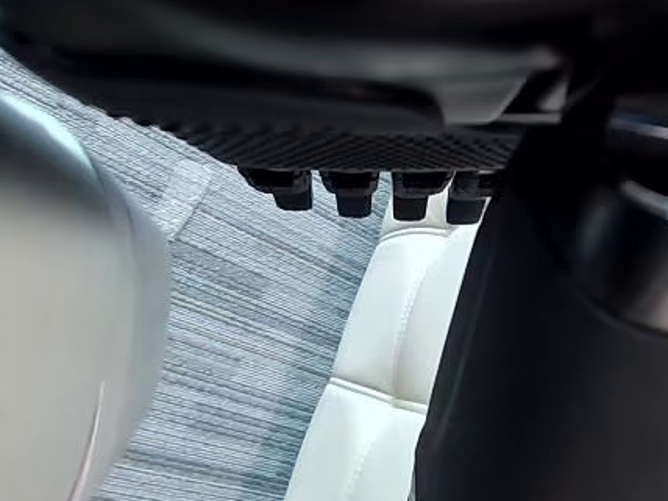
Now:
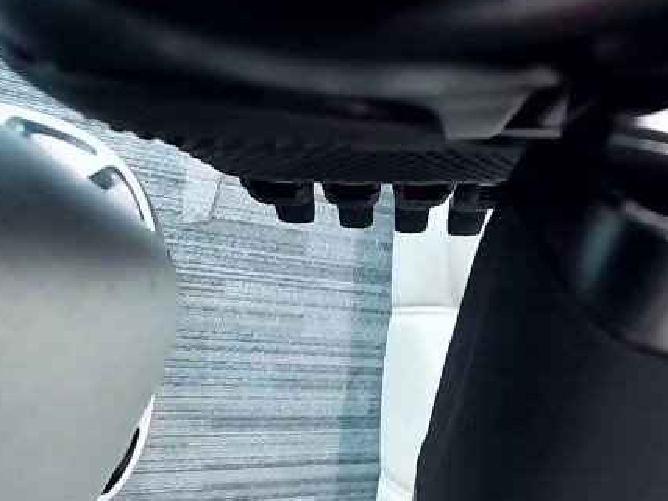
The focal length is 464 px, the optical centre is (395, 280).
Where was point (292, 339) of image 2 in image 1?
[222, 380]
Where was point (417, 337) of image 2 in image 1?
[351, 414]
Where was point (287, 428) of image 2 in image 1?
[188, 473]
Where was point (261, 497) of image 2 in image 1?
out of view
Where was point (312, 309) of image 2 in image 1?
[251, 355]
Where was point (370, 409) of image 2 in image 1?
[280, 471]
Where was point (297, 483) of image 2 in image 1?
out of view
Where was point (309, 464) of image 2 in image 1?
out of view
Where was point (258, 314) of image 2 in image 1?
[194, 346]
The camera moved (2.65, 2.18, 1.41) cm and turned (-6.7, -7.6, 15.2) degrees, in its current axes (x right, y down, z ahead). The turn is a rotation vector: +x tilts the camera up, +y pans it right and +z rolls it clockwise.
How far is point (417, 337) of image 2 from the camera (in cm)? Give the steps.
Same point in image 1: (351, 414)
Lens distortion: small
With the camera's turn undone = (351, 414) rotated by (6.7, 7.6, -15.2) degrees = (441, 356)
Shift in x = 441 − 417 = 24 px
Pixels from centre = 441 − 395 = 46 px
Depth = (focal length × move right − pixels from centre × move ahead) / shift = (464 × 2.65 − 46 × 1.41) / 24 = (1229.6 − 64.86) / 24 = 1164.74 / 24 = 48.5 cm
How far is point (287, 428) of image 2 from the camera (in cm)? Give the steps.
Same point in image 1: (188, 473)
Lens distortion: small
With the camera's turn undone = (188, 473) rotated by (6.7, 7.6, -15.2) degrees = (310, 441)
Shift in x = 310 − 287 = 23 px
Pixels from centre = 310 − 395 = -85 px
Depth = (focal length × move right − pixels from centre × move ahead) / shift = (464 × 2.65 − (-85) × 1.41) / 23 = (1229.6 − (-119.85)) / 23 = 1349.45 / 23 = 58.7 cm
